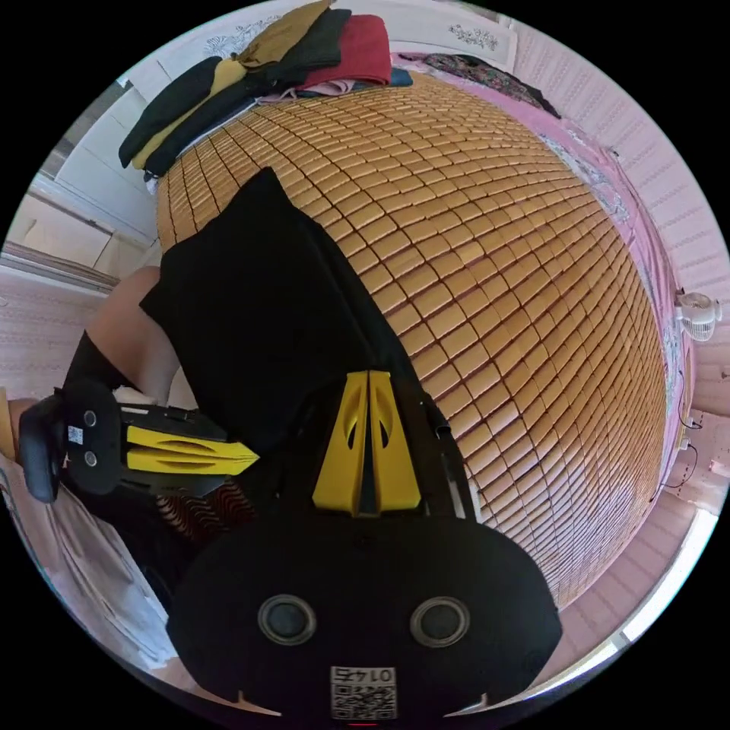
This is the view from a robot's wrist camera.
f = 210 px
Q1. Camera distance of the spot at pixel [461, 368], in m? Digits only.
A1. 0.196

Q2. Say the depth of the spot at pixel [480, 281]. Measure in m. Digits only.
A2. 0.200

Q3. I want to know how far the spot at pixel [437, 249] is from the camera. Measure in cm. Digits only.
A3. 20.2

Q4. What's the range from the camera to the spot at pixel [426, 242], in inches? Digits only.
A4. 7.9

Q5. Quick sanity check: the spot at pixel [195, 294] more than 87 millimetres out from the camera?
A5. Yep

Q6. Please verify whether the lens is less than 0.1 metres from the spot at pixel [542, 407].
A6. Nope

